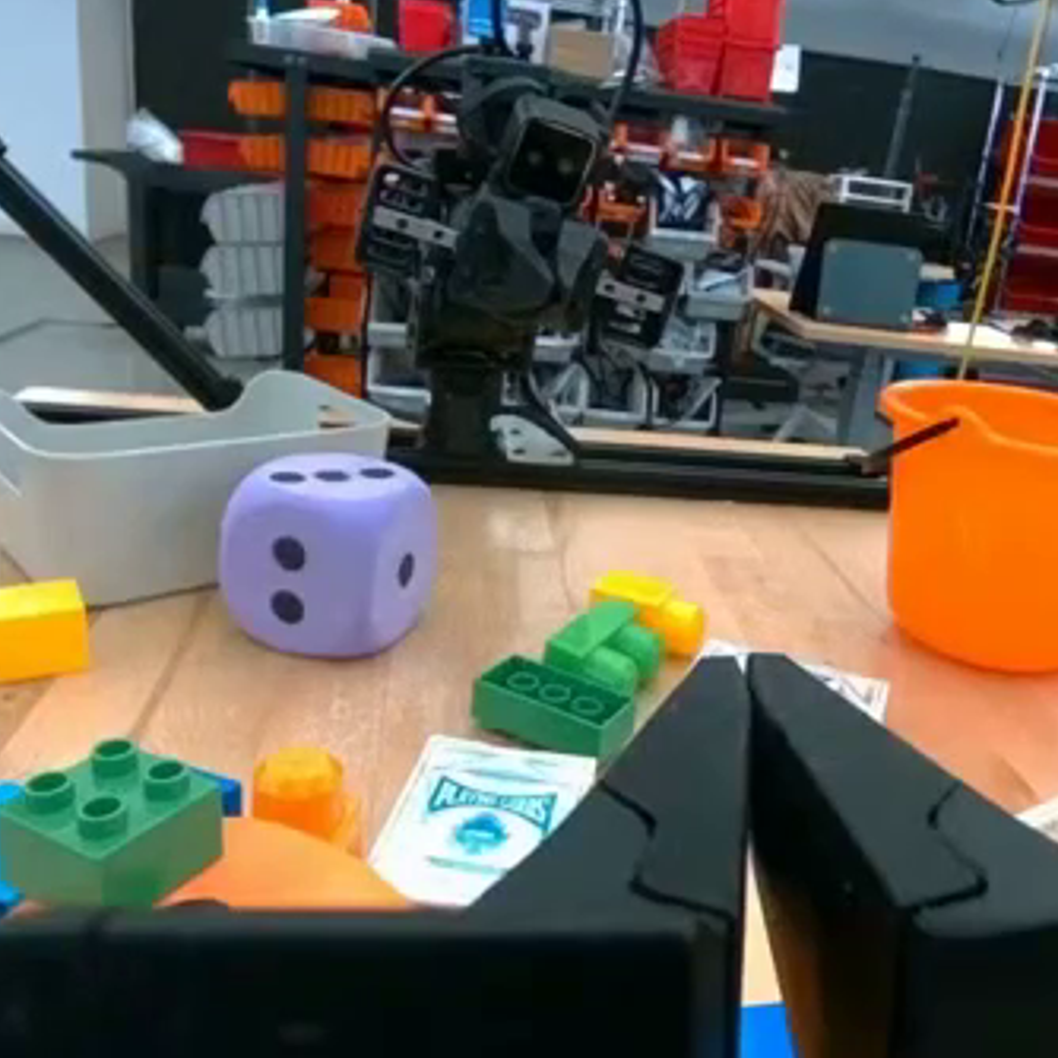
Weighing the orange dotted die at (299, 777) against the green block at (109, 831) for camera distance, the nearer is the green block.
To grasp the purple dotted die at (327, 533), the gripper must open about 9.8cm.
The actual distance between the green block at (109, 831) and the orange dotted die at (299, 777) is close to 10.3cm.
